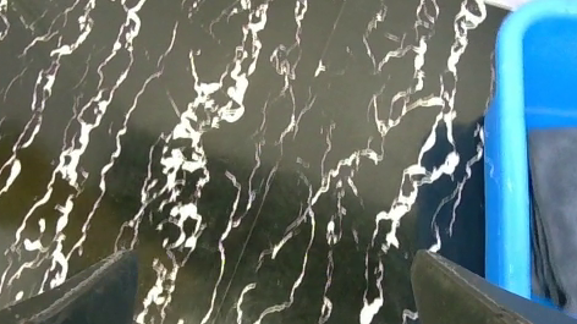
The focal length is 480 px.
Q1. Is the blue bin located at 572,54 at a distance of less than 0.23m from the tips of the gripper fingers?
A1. no

